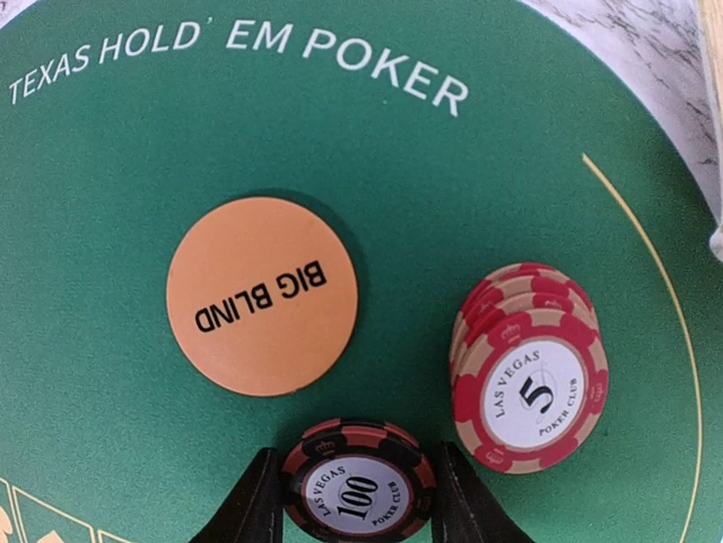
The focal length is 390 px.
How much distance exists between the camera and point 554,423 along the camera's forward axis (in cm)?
7.8

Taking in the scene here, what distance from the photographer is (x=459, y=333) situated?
86mm

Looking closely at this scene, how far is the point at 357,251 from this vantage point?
0.314ft

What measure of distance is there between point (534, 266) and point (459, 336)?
0.090ft

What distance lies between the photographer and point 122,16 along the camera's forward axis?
0.099m

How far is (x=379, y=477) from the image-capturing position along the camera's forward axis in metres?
0.081

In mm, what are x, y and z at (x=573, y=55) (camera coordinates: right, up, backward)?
(70, 67, -97)

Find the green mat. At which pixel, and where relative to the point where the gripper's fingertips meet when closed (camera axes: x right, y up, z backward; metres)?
[102, 170], offset (-0.076, 0.081, -0.004)

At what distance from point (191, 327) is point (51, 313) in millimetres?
54

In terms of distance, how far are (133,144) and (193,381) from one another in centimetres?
7.0

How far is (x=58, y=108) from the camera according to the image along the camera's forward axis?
9.8 centimetres

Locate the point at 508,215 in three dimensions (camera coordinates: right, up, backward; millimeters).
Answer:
(41, 14, -96)

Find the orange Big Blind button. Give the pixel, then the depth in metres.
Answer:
(262, 296), 0.092 metres

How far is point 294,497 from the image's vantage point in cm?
7.6

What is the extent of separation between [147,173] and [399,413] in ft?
0.310

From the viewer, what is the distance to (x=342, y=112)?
9.7 centimetres
